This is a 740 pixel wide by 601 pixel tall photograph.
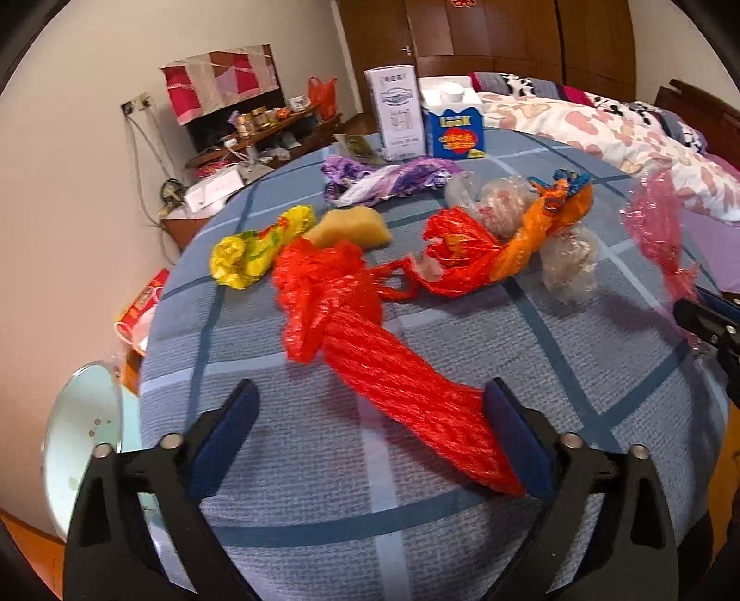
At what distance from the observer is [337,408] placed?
136 mm

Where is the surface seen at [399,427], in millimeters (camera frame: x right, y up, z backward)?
(13, -57, -124)

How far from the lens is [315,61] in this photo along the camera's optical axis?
2.19m

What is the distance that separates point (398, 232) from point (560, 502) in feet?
0.71

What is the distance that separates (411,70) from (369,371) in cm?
34.1

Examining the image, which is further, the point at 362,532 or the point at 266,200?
the point at 266,200

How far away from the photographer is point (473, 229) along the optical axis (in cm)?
17.3

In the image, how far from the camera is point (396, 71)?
256 mm

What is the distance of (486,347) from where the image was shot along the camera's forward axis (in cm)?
14.5

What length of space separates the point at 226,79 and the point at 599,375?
72.87 inches

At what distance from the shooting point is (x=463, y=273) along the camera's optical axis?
6.11 inches

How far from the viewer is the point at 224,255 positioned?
0.18 meters

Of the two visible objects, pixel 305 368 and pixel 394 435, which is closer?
pixel 394 435

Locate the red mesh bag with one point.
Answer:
(398,384)

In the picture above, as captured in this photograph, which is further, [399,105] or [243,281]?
[399,105]

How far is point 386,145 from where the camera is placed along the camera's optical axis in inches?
13.11

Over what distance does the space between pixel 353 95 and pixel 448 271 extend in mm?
4127

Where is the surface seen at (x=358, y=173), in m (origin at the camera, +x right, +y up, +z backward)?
(-0.012, 0.130, -0.263)
